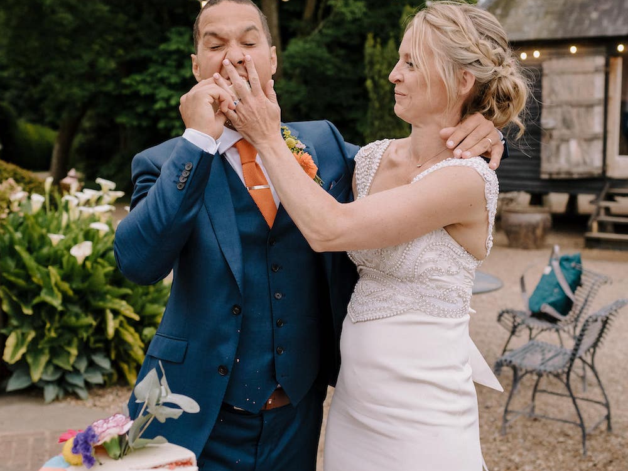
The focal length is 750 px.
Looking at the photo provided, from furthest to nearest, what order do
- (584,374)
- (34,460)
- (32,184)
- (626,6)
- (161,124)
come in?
1. (161,124)
2. (626,6)
3. (32,184)
4. (584,374)
5. (34,460)

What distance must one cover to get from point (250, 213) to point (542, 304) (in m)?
4.63

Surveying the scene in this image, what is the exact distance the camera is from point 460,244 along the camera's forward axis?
208 centimetres

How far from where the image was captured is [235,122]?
1876 mm

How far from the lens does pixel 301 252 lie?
209 cm

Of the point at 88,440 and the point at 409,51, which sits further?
the point at 409,51

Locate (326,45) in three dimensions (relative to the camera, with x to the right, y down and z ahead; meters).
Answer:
(0.30, -4.49, 17.66)

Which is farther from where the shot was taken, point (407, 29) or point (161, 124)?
point (161, 124)

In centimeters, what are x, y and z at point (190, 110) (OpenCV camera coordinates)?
(-30, -31, 184)

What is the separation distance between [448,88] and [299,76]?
15314 millimetres

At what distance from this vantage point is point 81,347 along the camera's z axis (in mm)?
5677

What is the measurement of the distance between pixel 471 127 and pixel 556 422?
4172 mm

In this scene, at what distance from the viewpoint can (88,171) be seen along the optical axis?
2385 centimetres

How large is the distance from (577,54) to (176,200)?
14.3 m

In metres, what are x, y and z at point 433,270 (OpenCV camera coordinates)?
(0.32, 0.09, 2.03)

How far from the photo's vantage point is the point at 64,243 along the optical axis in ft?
18.4

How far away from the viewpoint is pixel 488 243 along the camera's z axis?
2174mm

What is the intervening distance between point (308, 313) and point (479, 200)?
0.57 meters

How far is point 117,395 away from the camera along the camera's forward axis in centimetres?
569

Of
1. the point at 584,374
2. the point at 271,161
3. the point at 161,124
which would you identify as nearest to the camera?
the point at 271,161

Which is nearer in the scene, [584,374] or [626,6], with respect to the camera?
[584,374]

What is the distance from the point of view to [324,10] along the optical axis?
1887 centimetres

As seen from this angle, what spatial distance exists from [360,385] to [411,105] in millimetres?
794
